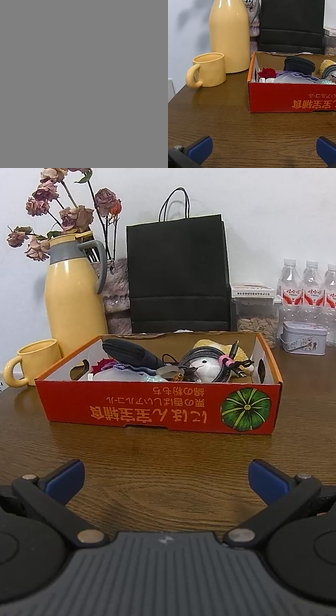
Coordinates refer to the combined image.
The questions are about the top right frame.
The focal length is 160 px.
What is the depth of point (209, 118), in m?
0.312
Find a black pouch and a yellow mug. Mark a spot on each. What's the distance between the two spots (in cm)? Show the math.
Black pouch: pixel (299, 66), depth ~ 34.6 cm
Yellow mug: pixel (209, 70), depth ~ 40.6 cm
Difference across the image ~ 22.7 cm
Depth difference = 40.6 - 34.6 = 6.0 cm
Total distance = sqrt(difference across the image**2 + depth difference**2) = sqrt(22.7**2 + 6.0**2) = 23.5 cm
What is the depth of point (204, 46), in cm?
74.1
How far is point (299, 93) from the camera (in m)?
0.301
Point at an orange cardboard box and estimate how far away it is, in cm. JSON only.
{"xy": [316, 99], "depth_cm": 30.9}
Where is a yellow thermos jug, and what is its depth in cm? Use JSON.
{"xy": [229, 31], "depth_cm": 44.3}
